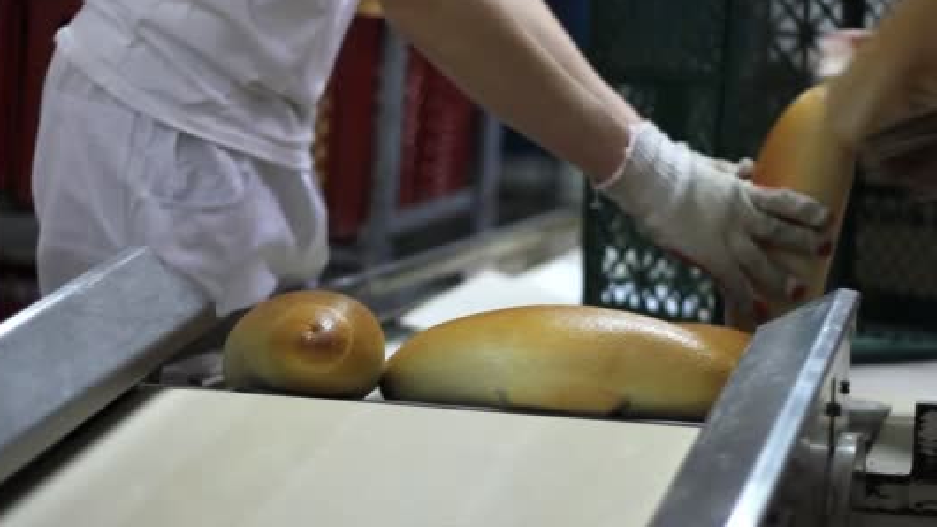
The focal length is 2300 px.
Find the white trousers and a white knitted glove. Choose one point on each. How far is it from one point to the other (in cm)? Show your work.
White trousers: pixel (165, 200), depth ≈ 231.0 cm
White knitted glove: pixel (716, 218), depth ≈ 211.5 cm
Gap across the image ≈ 52.7 cm
Depth gap = 231.0 − 211.5 = 19.5 cm
Straight-line distance = √(gap across the image² + depth gap²) = √(52.7² + 19.5²) = 56.2 cm
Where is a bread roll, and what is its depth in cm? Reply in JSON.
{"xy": [568, 363], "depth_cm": 163.4}
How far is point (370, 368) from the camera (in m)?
1.691
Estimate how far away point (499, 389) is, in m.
1.642
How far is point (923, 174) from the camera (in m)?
1.922
